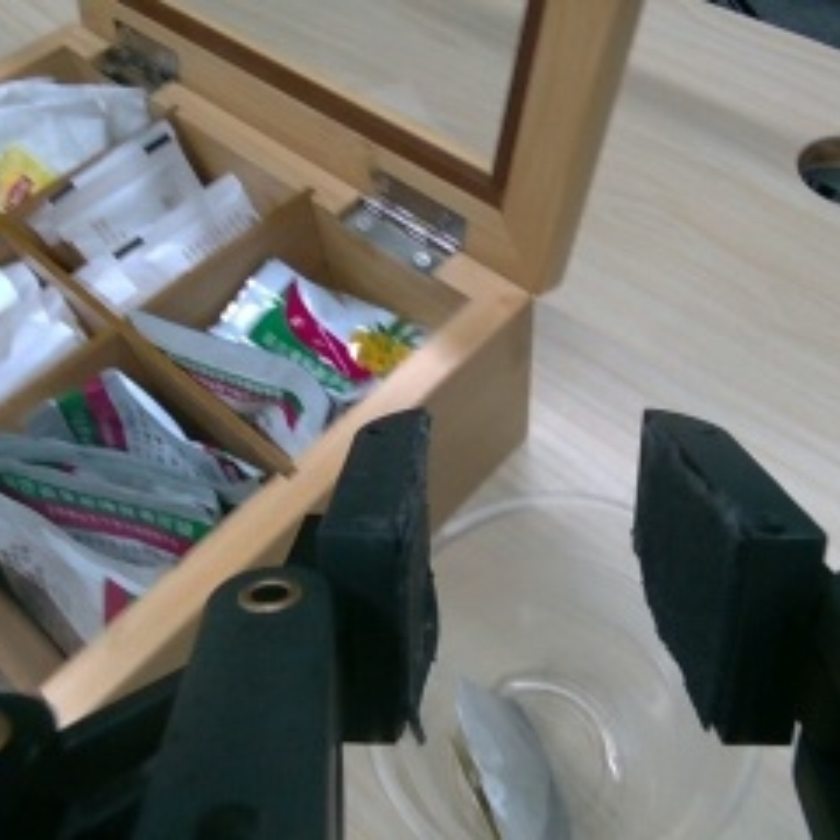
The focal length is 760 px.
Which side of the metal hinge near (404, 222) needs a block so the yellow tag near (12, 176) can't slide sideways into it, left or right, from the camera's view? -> left
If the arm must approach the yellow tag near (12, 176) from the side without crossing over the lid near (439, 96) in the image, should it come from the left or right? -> left
